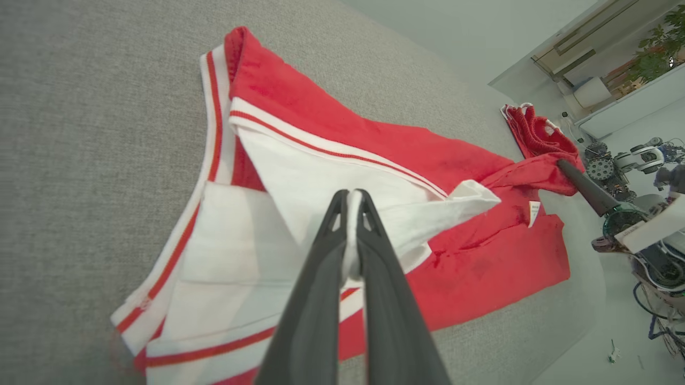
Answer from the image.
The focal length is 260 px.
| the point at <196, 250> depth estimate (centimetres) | 10.3 |
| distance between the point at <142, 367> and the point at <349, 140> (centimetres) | 15.6 |
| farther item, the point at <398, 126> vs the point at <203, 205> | point at <398, 126> |
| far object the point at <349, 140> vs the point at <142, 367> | point at <349, 140> |
